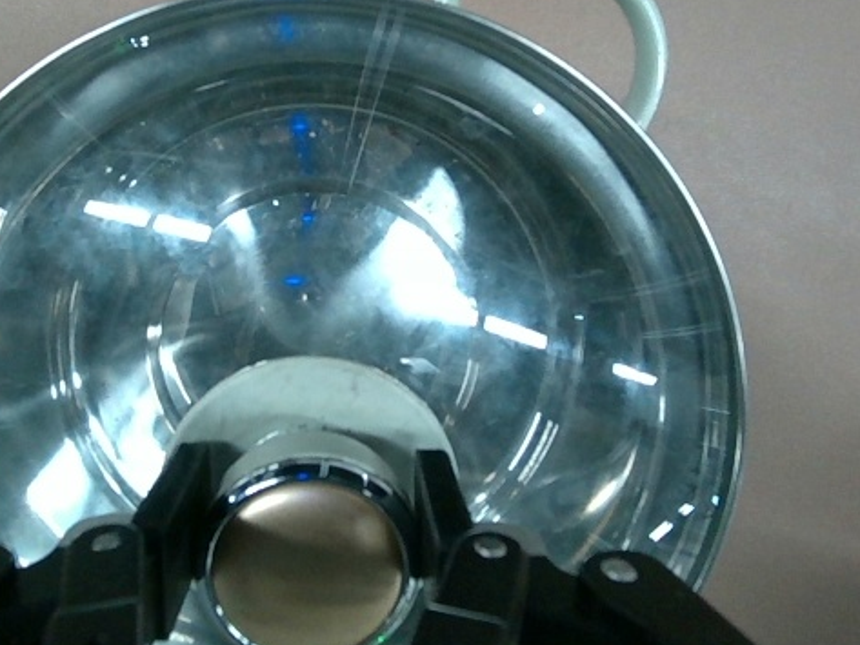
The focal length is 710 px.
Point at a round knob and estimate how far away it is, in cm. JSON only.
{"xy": [310, 562], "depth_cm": 13.7}
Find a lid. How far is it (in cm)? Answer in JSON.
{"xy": [315, 235], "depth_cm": 28.7}
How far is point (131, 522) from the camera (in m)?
0.123
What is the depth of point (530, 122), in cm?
19.9
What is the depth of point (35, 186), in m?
0.203
